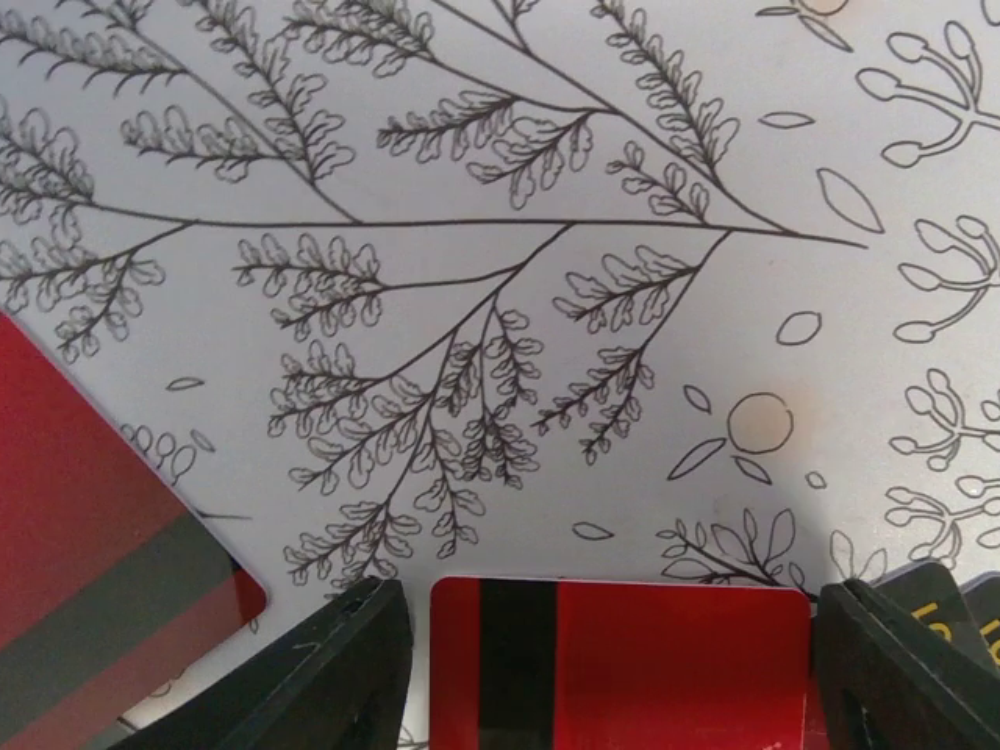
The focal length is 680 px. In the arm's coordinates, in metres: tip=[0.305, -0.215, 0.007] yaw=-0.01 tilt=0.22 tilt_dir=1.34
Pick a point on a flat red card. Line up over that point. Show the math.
Flat red card: pixel (639, 664)
Where the gripper would land: (614, 614)
Gap right in the picture ≈ 0.004 m
Gap up in the picture ≈ -0.008 m
Picture right, in the arm's axes = (cos(yaw), sin(yaw)) = (cos(-0.01), sin(-0.01)) = (1.000, -0.010)
Picture up, in the arm's axes = (-sin(yaw), cos(yaw)) = (0.010, 1.000)
Move = gap right * picture right + gap up * picture up = 0.004 * (1.000, -0.010) + (-0.008) * (0.010, 1.000) = (0.004, -0.008) m
New position = tip + move = (0.305, -0.215) + (0.004, -0.008) = (0.309, -0.223) m
Distance to move = sqrt(0.004^2 + (-0.008)^2) = 0.009 m
Lined up already (within 0.02 m)? 0.009 < 0.02, so yes
